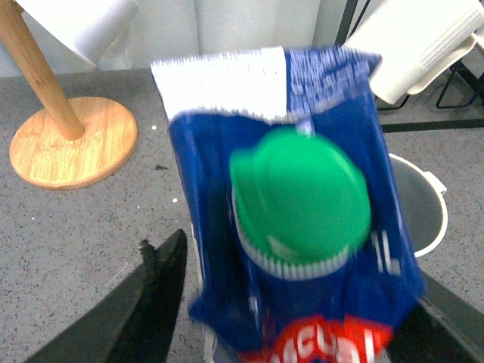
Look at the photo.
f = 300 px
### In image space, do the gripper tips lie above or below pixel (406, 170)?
below

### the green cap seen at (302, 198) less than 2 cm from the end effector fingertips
no

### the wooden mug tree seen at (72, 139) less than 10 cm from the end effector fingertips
no

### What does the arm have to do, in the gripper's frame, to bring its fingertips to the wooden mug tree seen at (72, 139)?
left 19.0 cm, down 5.0 cm, forward 22.3 cm

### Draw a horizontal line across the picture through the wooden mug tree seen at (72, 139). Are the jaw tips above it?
no

